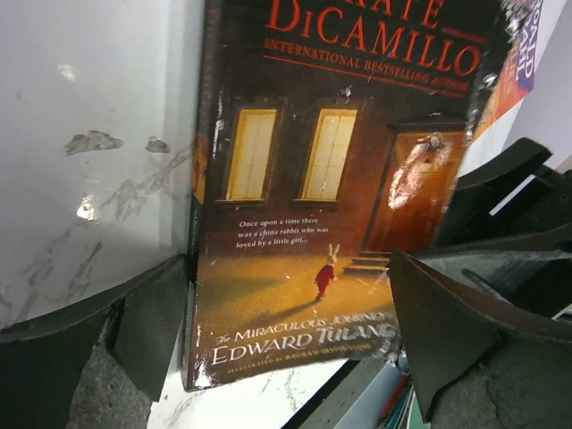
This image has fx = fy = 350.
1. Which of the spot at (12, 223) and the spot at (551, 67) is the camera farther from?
the spot at (551, 67)
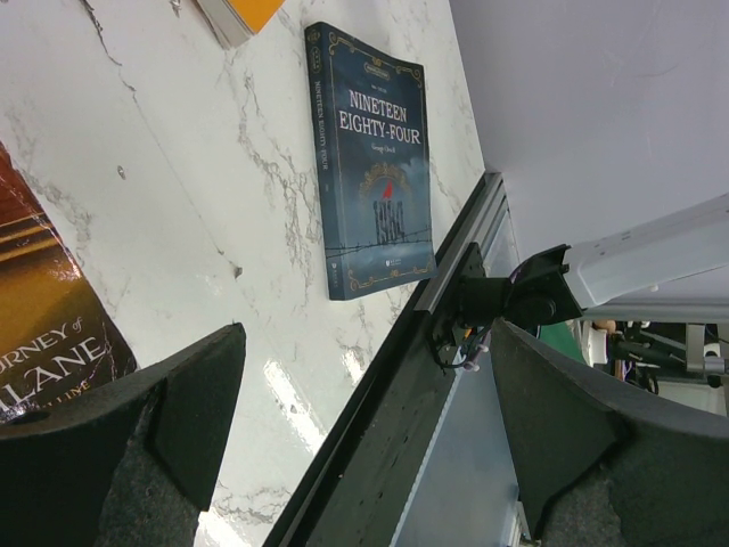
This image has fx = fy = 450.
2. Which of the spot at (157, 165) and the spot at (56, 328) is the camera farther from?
the spot at (157, 165)
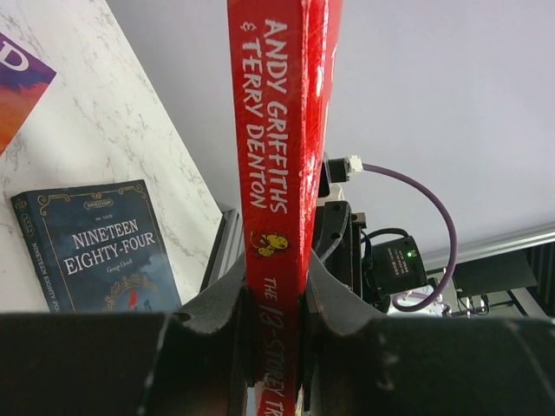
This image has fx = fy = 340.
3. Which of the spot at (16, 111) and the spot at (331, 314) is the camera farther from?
the spot at (16, 111)
